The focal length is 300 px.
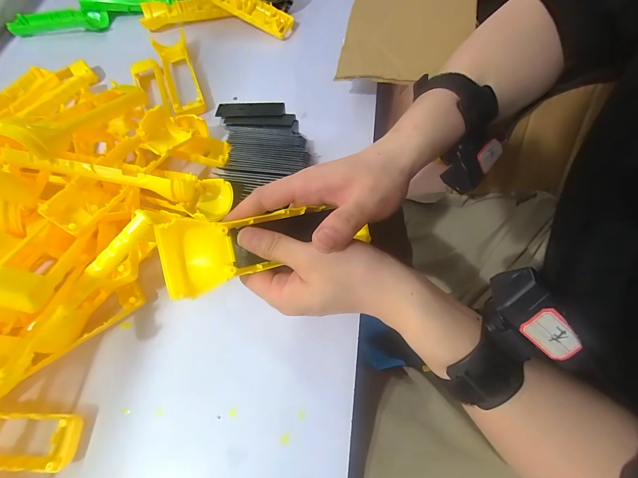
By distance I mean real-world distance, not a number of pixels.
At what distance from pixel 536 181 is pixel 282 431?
15.51 inches

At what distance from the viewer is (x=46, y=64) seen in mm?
522

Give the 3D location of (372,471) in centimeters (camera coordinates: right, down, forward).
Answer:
(4.8, 21.0, 27.3)

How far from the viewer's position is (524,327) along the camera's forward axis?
19.2 centimetres

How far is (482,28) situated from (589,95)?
13.5cm

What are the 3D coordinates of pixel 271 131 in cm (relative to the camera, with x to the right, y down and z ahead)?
(-6.1, -13.9, 38.9)

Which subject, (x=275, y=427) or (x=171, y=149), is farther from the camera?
(x=171, y=149)

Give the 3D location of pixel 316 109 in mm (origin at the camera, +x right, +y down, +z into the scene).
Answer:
(-4, -180, 420)

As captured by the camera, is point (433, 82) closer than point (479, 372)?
No

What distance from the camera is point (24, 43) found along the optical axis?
19.72 inches

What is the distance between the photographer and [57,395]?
287mm

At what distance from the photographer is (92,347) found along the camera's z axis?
305mm

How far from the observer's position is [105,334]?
0.308m

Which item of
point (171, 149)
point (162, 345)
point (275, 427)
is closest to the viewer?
point (275, 427)

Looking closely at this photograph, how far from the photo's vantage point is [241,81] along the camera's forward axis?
0.450m

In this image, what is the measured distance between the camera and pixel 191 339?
11.64 inches

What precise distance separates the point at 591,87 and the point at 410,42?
0.193 meters

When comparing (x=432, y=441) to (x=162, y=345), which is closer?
(x=432, y=441)

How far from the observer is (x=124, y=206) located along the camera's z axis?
1.045 ft

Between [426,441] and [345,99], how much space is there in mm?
411

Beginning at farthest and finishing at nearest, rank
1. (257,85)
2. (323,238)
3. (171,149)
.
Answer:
(257,85) > (171,149) > (323,238)

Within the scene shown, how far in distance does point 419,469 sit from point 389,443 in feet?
0.101

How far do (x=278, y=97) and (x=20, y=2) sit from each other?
0.534 meters
